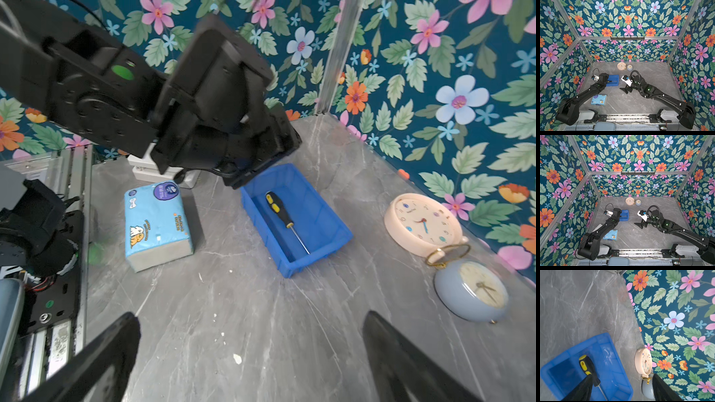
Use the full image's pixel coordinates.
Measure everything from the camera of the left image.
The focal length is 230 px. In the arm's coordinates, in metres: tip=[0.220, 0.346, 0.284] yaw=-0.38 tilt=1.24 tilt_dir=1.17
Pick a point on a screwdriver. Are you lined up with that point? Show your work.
Screwdriver: pixel (281, 213)
Where the gripper would land if it went straight down: (234, 394)
Gap right in the picture ≈ 0.087 m
Gap up in the picture ≈ 0.260 m
Picture right, in the arm's axes = (cos(yaw), sin(yaw)) = (cos(-0.38), sin(-0.38)) = (0.929, -0.371)
Picture up, in the arm's axes = (-sin(yaw), cos(yaw)) = (0.371, 0.929)
Move = gap right · picture right + gap up · picture up = 0.087 · (0.929, -0.371) + 0.260 · (0.371, 0.929) = (0.177, 0.209) m
New position = tip + move = (0.220, 0.346) + (0.177, 0.209) = (0.397, 0.555) m
Distance to move = √(0.177² + 0.209²) = 0.274 m
Lined up (within 0.02 m)? 0.274 ≥ 0.02, so no
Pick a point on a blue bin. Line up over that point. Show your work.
Blue bin: pixel (335, 229)
Where the gripper would land if it went straight down: (234, 394)
Gap right in the picture ≈ 0.169 m
Gap up in the picture ≈ 0.200 m
Picture right, in the arm's axes = (cos(yaw), sin(yaw)) = (cos(-0.38), sin(-0.38)) = (0.929, -0.371)
Picture up, in the arm's axes = (-sin(yaw), cos(yaw)) = (0.371, 0.929)
Move = gap right · picture right + gap up · picture up = 0.169 · (0.929, -0.371) + 0.200 · (0.371, 0.929) = (0.231, 0.123) m
New position = tip + move = (0.220, 0.346) + (0.231, 0.123) = (0.451, 0.469) m
Distance to move = √(0.231² + 0.123²) = 0.262 m
Lined up already (within 0.02 m)? 0.262 ≥ 0.02, so no
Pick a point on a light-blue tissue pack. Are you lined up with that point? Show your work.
Light-blue tissue pack: pixel (156, 223)
Where the gripper would land if it went straight down: (234, 394)
Gap right in the picture ≈ -0.136 m
Gap up in the picture ≈ 0.201 m
Picture right, in the arm's axes = (cos(yaw), sin(yaw)) = (cos(-0.38), sin(-0.38)) = (0.929, -0.371)
Picture up, in the arm's axes = (-sin(yaw), cos(yaw)) = (0.371, 0.929)
Move = gap right · picture right + gap up · picture up = -0.136 · (0.929, -0.371) + 0.201 · (0.371, 0.929) = (-0.052, 0.237) m
New position = tip + move = (0.220, 0.346) + (-0.052, 0.237) = (0.168, 0.583) m
Distance to move = √((-0.052)² + 0.237²) = 0.243 m
Lined up (within 0.02 m)? 0.243 ≥ 0.02, so no
